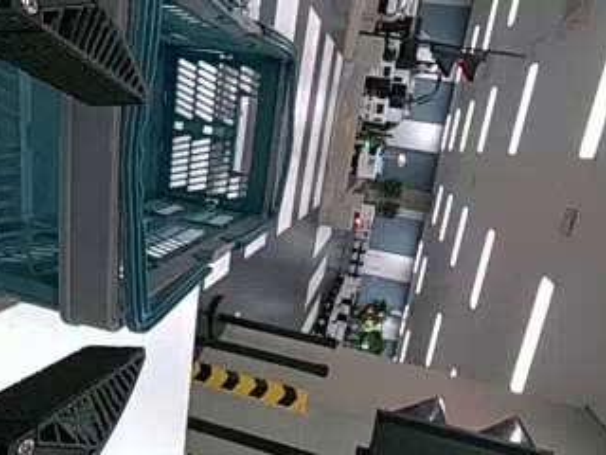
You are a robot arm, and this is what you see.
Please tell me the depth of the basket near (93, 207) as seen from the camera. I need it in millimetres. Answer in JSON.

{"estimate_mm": 207}

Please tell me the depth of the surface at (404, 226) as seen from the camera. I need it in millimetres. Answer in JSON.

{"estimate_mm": 12410}

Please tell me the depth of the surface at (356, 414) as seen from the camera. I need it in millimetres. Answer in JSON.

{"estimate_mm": 2517}

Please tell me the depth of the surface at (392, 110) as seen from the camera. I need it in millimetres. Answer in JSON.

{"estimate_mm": 9751}

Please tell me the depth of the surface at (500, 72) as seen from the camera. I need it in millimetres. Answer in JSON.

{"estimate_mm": 7697}

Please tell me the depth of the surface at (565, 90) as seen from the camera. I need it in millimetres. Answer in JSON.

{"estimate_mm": 4506}

